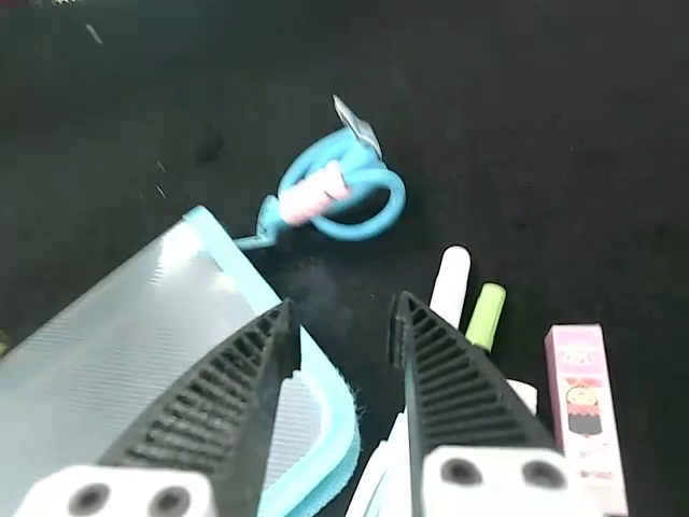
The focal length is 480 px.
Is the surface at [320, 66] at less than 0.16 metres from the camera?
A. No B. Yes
A
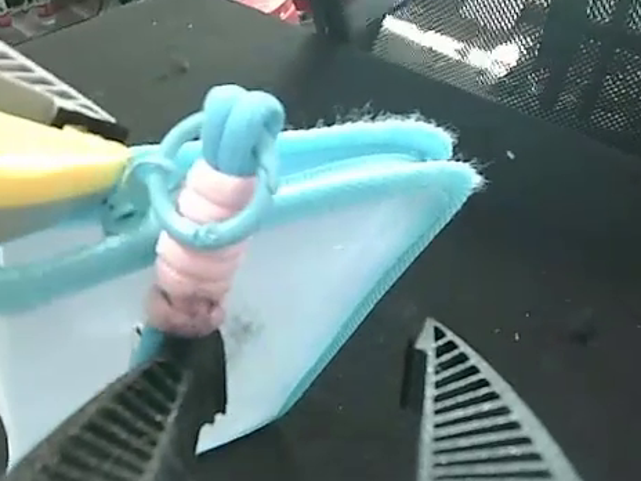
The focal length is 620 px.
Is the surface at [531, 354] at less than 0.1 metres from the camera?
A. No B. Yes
A
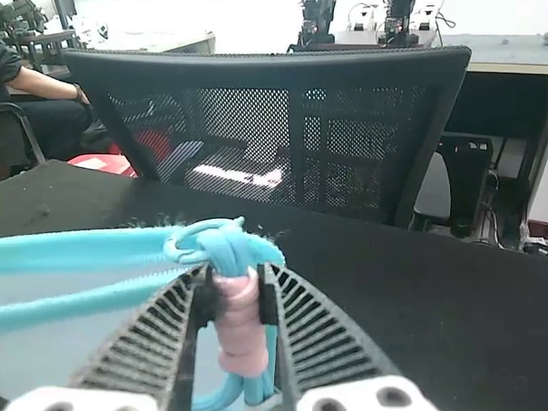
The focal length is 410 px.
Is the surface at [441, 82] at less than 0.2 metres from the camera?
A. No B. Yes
A
